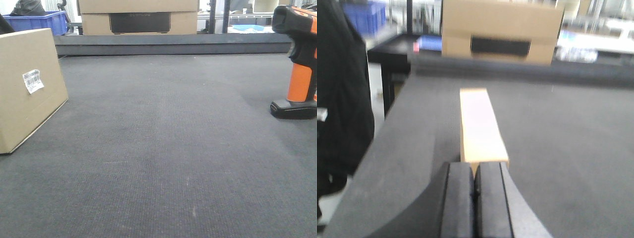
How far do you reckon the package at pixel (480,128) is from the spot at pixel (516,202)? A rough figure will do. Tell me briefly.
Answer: Looks like 0.28 m.
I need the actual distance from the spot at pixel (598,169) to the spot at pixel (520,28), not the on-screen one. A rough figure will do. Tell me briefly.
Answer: About 0.61 m apart.
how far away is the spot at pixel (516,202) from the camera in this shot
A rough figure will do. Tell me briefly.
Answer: That's 0.08 m.
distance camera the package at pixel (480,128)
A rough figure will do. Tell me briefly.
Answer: Roughly 0.37 m from the viewpoint.
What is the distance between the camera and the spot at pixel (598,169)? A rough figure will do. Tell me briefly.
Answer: Looks like 0.55 m.
